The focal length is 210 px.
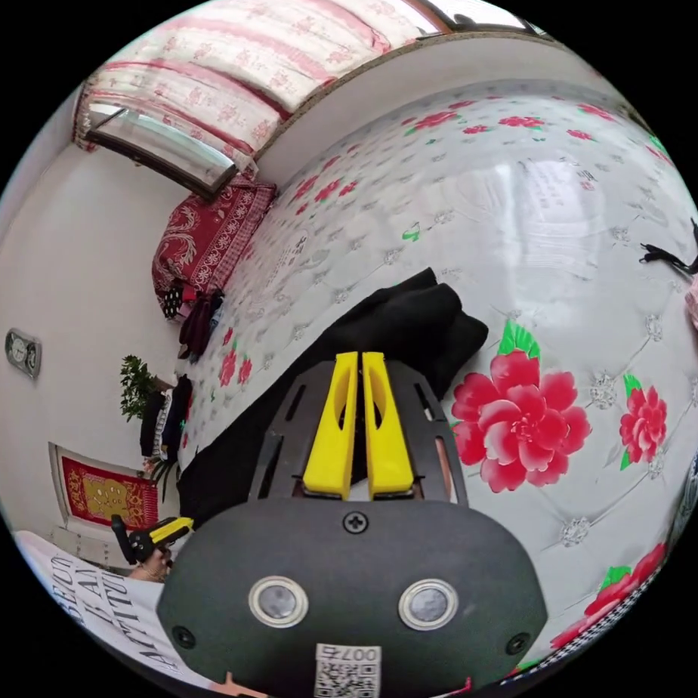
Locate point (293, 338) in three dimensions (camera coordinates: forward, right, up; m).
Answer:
(0.479, -0.127, 0.024)

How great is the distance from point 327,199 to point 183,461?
4.508ft

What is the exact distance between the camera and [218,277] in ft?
4.32

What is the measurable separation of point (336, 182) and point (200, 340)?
1063mm

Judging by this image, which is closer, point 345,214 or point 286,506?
point 286,506

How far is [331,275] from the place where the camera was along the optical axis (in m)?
0.48

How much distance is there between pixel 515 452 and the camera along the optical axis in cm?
16.4

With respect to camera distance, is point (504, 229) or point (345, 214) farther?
point (345, 214)

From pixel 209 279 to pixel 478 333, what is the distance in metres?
1.61

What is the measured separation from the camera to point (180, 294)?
1230mm

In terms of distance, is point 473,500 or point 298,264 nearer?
point 473,500

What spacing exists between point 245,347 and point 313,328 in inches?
13.68

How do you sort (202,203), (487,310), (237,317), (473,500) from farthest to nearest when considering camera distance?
(202,203)
(237,317)
(487,310)
(473,500)

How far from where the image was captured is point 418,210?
0.38 metres

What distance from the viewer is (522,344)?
198mm

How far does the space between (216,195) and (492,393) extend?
77.87 inches

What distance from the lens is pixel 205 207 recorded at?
1.21 m

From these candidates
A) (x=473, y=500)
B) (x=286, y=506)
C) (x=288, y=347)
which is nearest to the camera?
(x=286, y=506)

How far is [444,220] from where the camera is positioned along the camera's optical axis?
331 millimetres

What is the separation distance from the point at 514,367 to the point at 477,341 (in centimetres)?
5.4

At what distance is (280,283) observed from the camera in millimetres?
664

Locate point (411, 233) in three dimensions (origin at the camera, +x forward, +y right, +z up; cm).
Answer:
(37.1, 12.1, 22.2)

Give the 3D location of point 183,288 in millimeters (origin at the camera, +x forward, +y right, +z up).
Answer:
(1215, -1168, 445)
